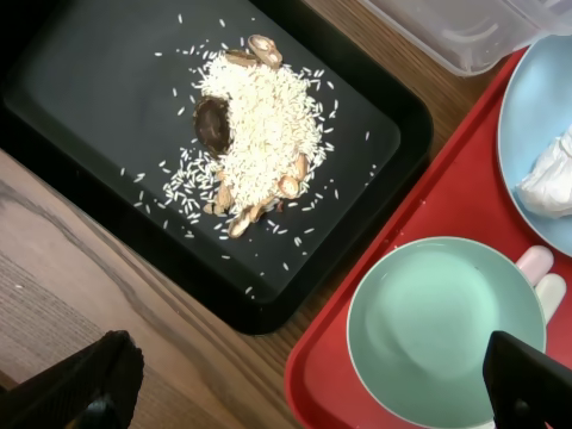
Order the spot at [543, 175] and the spot at [163, 154] by distance to the camera: which is closest?
The spot at [543, 175] is nearer.
Along the viewing direction, how far away is the black tray @ [75, 72] in cm? Roughly is fine.
28 cm, roughly.
What's the length of the vector from the spot at [163, 154] to the spot at [215, 280] in cm? Roughly is fine.
They're about 10 cm apart.
please estimate depth for the beige food scraps @ [253, 131]
In cm, please. Roughly is fine.
It's about 27 cm away.
What distance is the spot at [358, 212] from the camera at in cm? Roughly is fine.
Somewhere near 27 cm.
Depth reading at the spot at [215, 280] in cm? Roughly is fine.
It's about 29 cm away.
How far off is the spot at [539, 143] from whoever took this picture in cm? Roughly is fine.
26 cm, roughly.
Where along the depth axis is the spot at [361, 327], counting from the camera in cm? Roughly is fine.
It's about 27 cm away.
